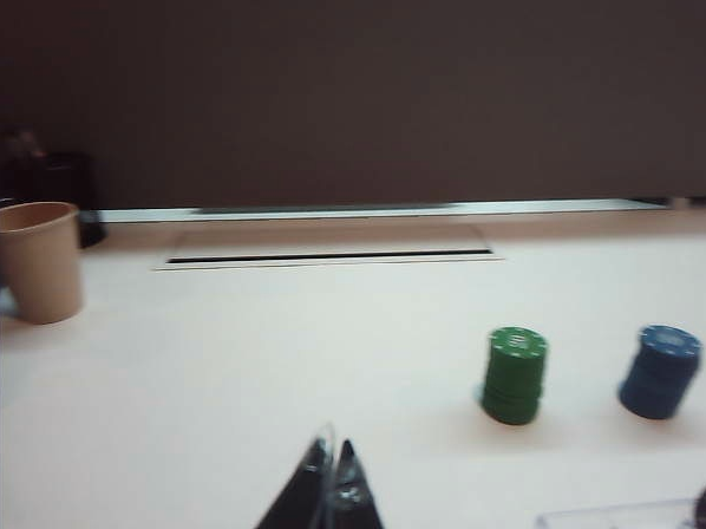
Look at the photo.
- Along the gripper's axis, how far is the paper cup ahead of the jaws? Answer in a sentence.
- The fingertips would come level with the paper cup after a forward move of 31.6 centimetres.
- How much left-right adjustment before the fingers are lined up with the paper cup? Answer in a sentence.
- Measured sideways from the fingers, the position of the paper cup is 27.2 centimetres left.
